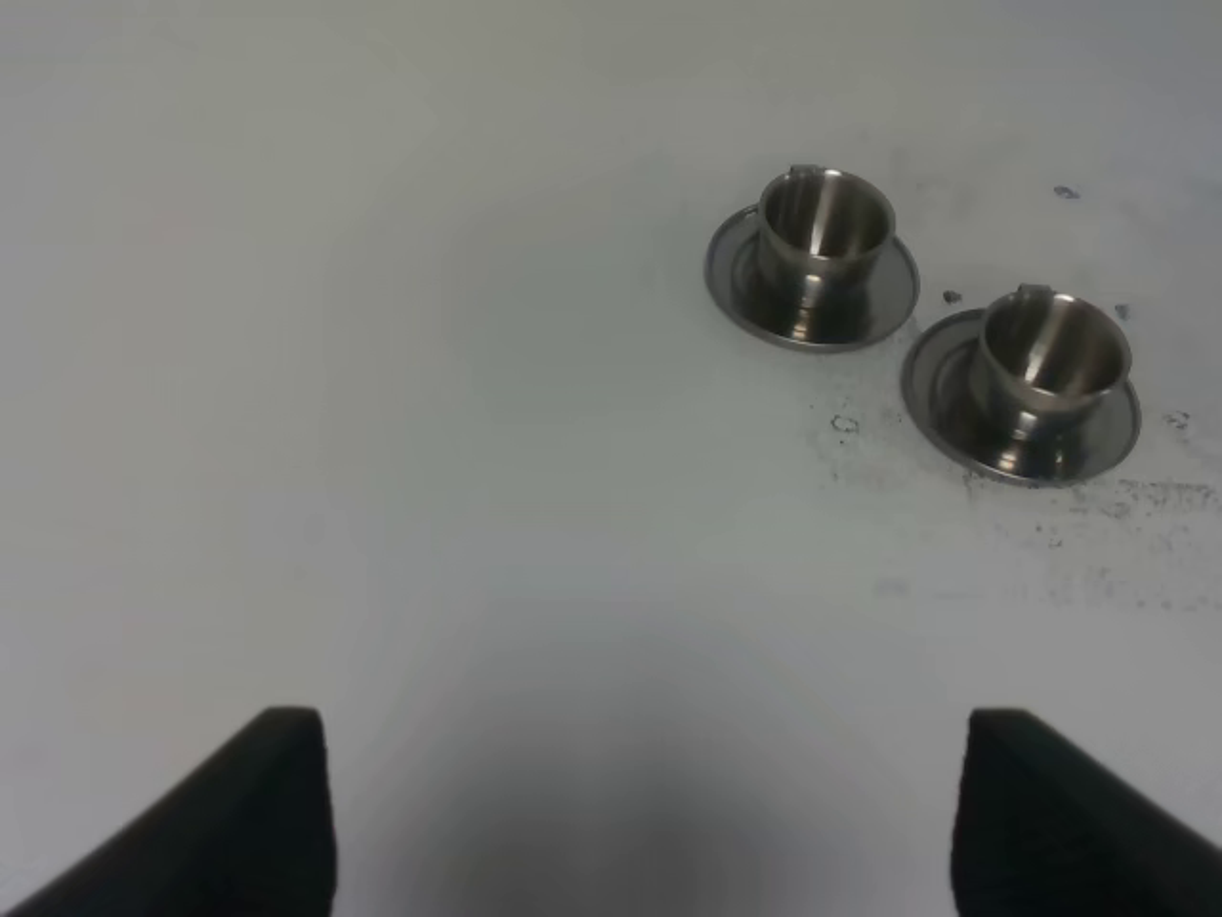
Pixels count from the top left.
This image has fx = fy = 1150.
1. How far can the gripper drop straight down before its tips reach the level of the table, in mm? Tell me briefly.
The tool tip's height over the table is 236 millimetres.
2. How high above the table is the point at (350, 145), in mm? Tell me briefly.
Relative to the table, the height of the point at (350, 145) is 0 millimetres.
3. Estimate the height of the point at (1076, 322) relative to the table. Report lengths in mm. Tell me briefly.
Relative to the table, the height of the point at (1076, 322) is 38 millimetres.
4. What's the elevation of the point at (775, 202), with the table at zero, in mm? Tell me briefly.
Measured up from the table, the point at (775, 202) is at 34 millimetres.
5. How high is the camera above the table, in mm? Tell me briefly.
The lens's height over the table is 351 millimetres.
